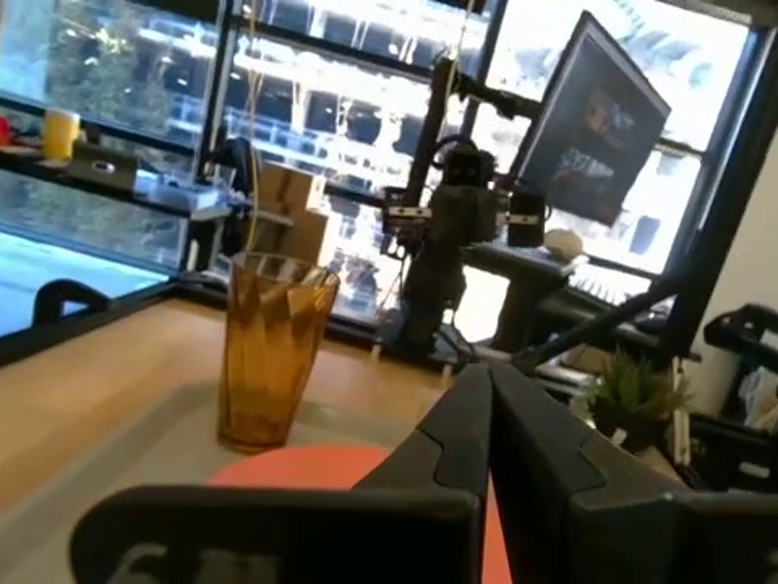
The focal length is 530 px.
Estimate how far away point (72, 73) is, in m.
3.14
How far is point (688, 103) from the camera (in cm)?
305.0
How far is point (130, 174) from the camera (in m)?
1.91
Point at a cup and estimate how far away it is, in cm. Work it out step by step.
Location: (269, 351)
Edges: (225, 347), (313, 362)
Span in pixels = √((313 − 225)² + (362 − 347)²) = 89 px
Real span ≈ 7.3 cm
Depth = focal length × real span ÷ span in pixels = 530 × 7.3 ÷ 89 = 43.5 cm
